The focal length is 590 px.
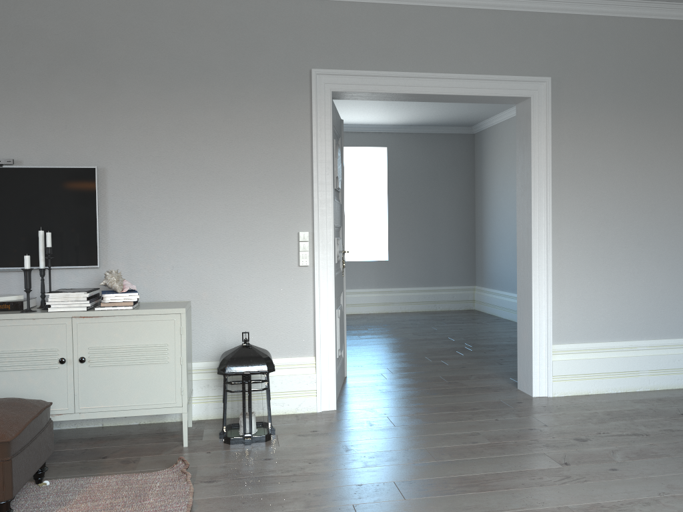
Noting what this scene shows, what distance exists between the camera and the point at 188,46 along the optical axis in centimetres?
366

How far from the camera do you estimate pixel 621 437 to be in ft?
10.7

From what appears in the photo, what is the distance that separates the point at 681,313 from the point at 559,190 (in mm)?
1315

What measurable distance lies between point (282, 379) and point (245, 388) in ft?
1.73

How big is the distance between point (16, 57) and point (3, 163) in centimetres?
64

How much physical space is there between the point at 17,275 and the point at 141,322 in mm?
973

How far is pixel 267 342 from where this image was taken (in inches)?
149

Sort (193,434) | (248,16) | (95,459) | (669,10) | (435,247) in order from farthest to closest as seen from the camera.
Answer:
(435,247), (669,10), (248,16), (193,434), (95,459)

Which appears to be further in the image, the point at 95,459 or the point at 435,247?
the point at 435,247

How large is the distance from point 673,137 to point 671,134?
0.03 meters

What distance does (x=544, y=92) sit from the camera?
405 centimetres

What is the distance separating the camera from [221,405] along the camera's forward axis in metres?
3.71

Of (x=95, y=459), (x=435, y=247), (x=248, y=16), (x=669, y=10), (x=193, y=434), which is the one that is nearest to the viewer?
(x=95, y=459)

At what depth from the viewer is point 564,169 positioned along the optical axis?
13.5ft

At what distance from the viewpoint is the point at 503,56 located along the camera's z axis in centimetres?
402

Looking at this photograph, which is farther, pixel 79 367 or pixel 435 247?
pixel 435 247

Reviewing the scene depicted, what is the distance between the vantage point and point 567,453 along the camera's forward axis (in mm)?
3037

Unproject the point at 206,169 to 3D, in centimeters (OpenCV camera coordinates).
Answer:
(-84, -52, 370)

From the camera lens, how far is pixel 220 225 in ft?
12.2

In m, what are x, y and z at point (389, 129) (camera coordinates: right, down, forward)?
(0.70, -1.80, 8.65)

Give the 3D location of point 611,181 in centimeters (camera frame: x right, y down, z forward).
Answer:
(191, -50, 418)

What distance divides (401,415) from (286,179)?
1.67 meters

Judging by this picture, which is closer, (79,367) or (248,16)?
(79,367)
